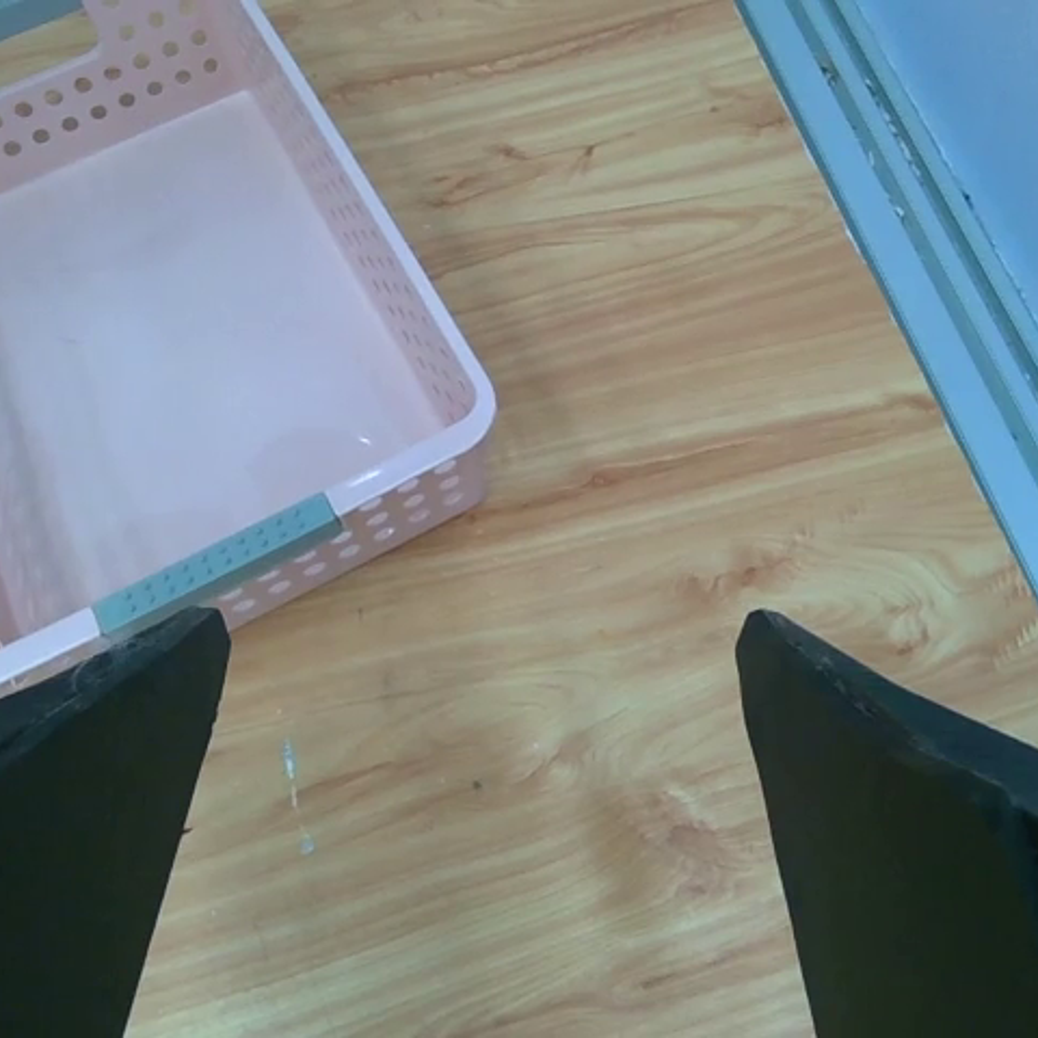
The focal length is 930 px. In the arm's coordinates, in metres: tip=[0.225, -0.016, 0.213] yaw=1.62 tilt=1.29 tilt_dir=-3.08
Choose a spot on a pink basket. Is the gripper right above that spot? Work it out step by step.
Pink basket: at (152, 394)
Going straight down, the gripper lands at: (534, 798)
Offset right in the picture: about -0.167 m
Offset up in the picture: about 0.171 m
Picture right, in the arm's axes = (cos(yaw), sin(yaw)) = (cos(1.62), sin(1.62)) = (-0.049, 0.999)
Picture up, in the arm's axes = (-sin(yaw), cos(yaw)) = (-0.999, -0.049)
Move = offset right * picture right + offset up * picture up = -0.167 * (-0.049, 0.999) + 0.171 * (-0.999, -0.049) = (-0.163, -0.175) m
Target = tip + move = (0.225, -0.016) + (-0.163, -0.175) = (0.062, -0.191) m
Length of the move = sqrt((-0.163)^2 + (-0.175)^2) = 0.239 m
Lined up (within 0.02 m)? 0.239 >= 0.02, so no
